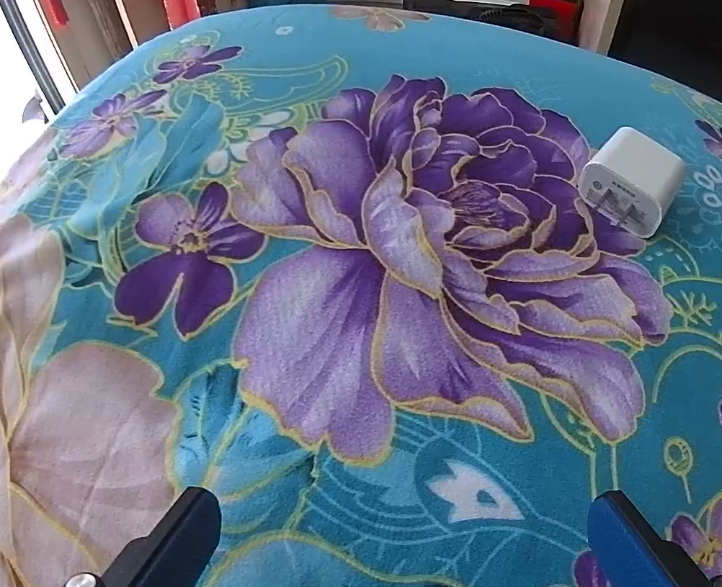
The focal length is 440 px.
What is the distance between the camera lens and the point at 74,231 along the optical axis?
7.11 inches

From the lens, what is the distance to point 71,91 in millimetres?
1055

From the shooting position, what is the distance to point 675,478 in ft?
0.366

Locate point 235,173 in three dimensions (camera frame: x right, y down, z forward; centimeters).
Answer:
(-5.9, -5.8, 19.9)

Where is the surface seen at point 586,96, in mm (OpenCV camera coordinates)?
(133, -127, 227)

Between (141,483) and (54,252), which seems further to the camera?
(54,252)

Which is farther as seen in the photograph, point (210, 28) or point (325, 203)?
point (210, 28)

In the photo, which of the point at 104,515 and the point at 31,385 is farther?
the point at 31,385

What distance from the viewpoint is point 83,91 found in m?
0.295

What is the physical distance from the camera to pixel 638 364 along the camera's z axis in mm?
136

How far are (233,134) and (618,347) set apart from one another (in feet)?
0.683

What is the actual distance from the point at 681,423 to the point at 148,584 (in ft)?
0.552

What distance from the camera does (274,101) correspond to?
235 mm

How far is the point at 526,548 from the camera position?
106 mm

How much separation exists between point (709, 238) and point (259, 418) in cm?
21.7

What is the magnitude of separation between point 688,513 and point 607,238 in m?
0.119

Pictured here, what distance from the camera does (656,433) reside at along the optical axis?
4.78 inches

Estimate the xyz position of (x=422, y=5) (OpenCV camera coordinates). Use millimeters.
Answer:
(139, -773, 986)

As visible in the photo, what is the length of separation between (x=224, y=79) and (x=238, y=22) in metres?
0.108

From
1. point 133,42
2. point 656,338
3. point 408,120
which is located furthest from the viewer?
point 133,42

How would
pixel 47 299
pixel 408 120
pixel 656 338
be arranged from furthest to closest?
pixel 408 120, pixel 47 299, pixel 656 338

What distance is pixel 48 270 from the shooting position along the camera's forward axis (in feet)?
0.566

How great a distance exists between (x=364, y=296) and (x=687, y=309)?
5.23 inches
